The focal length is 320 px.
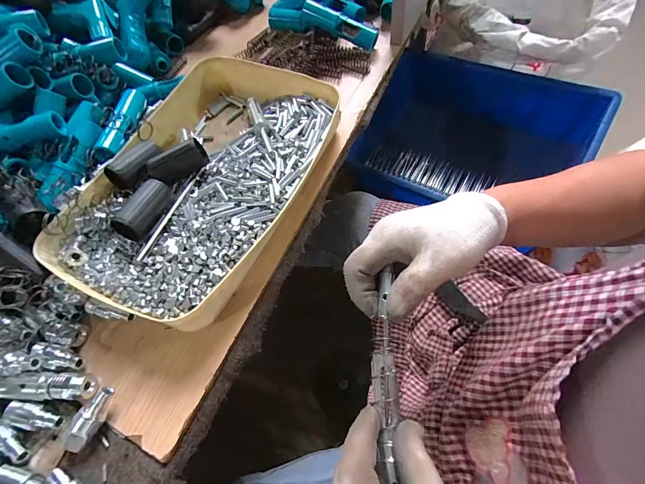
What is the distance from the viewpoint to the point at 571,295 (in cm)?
21.6

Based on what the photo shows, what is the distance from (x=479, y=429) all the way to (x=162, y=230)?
0.340 meters

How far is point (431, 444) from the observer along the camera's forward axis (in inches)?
12.19

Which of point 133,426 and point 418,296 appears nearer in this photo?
point 418,296

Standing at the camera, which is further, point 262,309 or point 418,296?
point 262,309

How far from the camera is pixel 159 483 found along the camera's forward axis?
0.261m

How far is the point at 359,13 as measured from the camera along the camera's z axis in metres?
0.501

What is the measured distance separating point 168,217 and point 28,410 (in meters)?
0.211

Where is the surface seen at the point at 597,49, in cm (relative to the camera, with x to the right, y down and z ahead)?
(45.2, -31.6, 53.0)

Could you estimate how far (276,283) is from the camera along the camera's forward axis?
0.343 meters

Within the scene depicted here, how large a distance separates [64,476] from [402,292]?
0.310 m

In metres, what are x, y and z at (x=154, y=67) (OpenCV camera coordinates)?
(-0.275, -0.286, 0.527)

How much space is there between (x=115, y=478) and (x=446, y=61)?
31.46 inches

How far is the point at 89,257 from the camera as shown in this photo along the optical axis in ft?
1.098

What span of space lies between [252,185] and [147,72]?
0.349 m

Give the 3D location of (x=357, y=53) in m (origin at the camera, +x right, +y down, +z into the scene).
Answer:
(0.051, -0.275, 0.471)

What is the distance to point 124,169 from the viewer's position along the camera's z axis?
360mm

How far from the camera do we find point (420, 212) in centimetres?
26.0

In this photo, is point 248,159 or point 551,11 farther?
point 551,11

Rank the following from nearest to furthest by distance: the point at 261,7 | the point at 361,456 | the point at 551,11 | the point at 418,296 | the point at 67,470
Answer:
the point at 361,456
the point at 418,296
the point at 67,470
the point at 261,7
the point at 551,11

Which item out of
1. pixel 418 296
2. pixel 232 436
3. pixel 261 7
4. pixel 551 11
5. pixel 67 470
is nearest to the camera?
pixel 418 296

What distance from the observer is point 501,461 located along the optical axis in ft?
0.735

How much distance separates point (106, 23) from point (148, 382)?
1.646ft
